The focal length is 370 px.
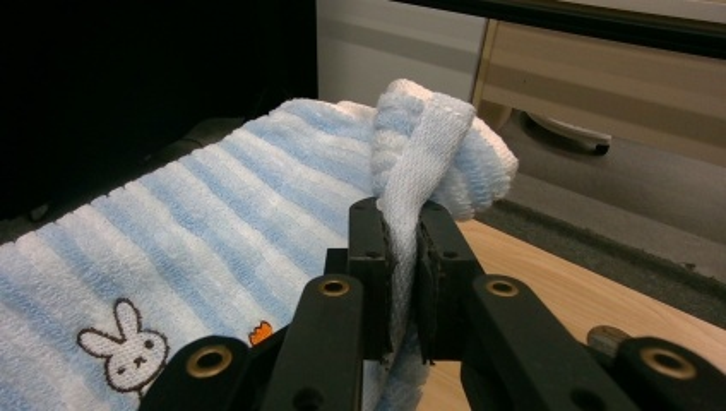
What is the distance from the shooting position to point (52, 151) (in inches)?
46.91

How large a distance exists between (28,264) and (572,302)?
415 millimetres

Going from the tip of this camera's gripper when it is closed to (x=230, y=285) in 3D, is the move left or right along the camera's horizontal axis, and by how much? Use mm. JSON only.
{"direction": "left", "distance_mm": 52}

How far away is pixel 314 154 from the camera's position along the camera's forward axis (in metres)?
0.17

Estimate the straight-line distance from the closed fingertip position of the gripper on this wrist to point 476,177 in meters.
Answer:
0.04

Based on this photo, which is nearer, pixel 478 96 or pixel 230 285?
pixel 230 285

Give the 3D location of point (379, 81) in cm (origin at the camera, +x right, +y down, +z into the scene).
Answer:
(6.9, -50.5, 152.0)

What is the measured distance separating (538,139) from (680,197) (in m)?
0.59

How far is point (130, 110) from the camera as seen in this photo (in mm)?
1316

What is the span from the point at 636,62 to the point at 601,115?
0.563 ft

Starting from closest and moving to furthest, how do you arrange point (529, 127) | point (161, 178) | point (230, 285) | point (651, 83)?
1. point (230, 285)
2. point (161, 178)
3. point (651, 83)
4. point (529, 127)

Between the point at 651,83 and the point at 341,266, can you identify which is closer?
the point at 341,266

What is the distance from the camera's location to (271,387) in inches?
1.89

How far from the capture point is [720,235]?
1288 mm

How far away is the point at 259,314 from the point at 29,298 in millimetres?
59

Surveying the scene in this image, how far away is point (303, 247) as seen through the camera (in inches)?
5.27

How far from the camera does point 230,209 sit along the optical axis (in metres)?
0.15

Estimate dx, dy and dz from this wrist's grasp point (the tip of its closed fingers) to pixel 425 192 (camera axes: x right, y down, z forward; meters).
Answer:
(0.009, -0.010, -0.010)

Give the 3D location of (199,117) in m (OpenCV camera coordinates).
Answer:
(-0.679, -0.366, 1.547)

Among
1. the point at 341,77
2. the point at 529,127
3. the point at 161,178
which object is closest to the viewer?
the point at 161,178

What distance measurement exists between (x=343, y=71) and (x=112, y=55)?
0.83m

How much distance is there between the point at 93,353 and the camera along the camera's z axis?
3.85 inches

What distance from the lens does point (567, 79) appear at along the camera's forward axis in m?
1.16

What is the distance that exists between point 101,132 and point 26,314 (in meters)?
1.47

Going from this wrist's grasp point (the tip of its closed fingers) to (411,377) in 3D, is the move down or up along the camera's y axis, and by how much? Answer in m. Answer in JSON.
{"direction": "down", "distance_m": 0.038}

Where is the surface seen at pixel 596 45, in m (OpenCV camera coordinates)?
(0.680, -0.463, 1.071)
